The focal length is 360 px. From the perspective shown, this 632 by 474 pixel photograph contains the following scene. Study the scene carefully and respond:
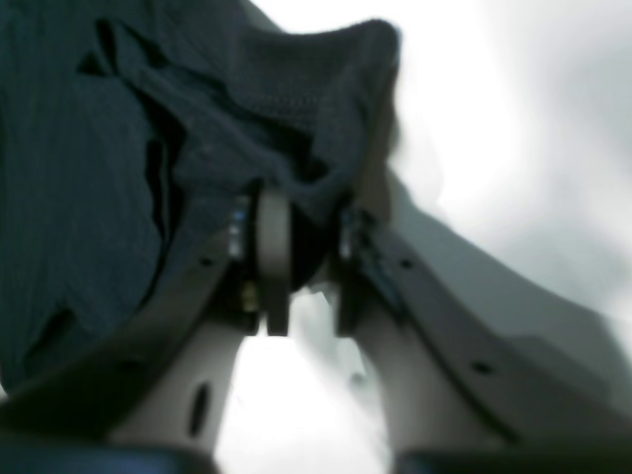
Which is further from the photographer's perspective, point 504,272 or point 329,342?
point 329,342

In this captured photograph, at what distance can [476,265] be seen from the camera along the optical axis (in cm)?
9.7

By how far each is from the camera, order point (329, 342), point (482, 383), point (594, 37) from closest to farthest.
point (482, 383) < point (594, 37) < point (329, 342)

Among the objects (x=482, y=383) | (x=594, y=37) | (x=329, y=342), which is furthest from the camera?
(x=329, y=342)

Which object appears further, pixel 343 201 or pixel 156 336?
pixel 343 201

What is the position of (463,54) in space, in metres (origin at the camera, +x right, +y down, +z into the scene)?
(0.037, -0.045, 0.091)

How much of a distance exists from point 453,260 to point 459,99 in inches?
1.65

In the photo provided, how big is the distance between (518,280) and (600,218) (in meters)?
0.022

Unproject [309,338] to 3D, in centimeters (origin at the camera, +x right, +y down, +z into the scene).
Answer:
(-0.2, 3.8, 13.6)

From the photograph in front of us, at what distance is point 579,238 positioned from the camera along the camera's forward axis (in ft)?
0.270

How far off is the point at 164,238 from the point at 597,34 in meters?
0.163

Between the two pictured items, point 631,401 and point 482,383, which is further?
point 631,401

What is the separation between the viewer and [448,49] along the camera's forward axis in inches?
3.64

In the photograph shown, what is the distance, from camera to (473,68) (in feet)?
0.295

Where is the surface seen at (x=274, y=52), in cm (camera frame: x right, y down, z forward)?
(-1.3, -5.8, 11.3)

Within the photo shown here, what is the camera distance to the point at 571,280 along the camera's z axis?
0.085 metres

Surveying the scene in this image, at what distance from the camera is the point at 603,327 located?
83 millimetres

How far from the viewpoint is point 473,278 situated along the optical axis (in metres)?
0.098

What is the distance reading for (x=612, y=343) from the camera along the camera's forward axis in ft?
0.270

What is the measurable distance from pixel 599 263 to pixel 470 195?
31mm

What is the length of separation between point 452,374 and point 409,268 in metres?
0.030

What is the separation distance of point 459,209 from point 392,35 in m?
0.051

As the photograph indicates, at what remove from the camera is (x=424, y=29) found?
3.73 inches
